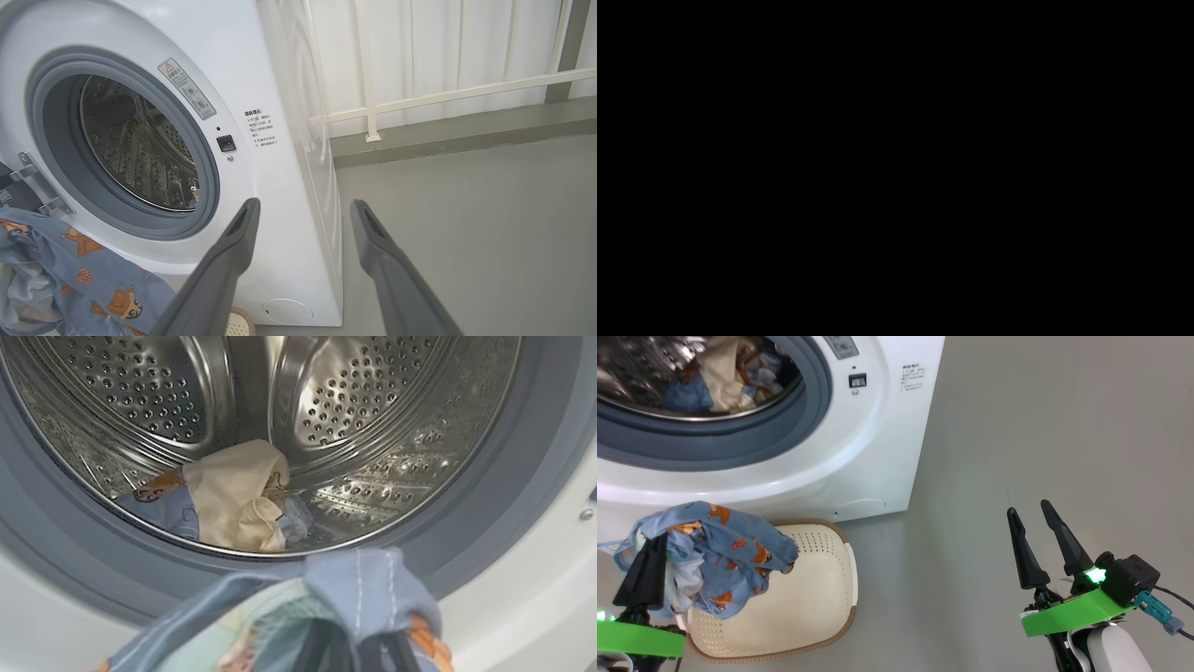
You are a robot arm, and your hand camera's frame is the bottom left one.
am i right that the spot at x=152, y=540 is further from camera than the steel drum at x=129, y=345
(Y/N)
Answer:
N
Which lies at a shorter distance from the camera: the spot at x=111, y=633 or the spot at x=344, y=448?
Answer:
the spot at x=111, y=633
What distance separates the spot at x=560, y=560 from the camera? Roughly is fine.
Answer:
32 centimetres
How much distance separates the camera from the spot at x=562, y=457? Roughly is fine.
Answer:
27 centimetres
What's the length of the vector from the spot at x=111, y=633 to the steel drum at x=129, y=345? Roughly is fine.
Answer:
39 centimetres
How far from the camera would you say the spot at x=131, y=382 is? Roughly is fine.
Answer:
61 centimetres
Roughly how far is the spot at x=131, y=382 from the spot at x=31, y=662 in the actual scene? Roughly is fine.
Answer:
39 centimetres
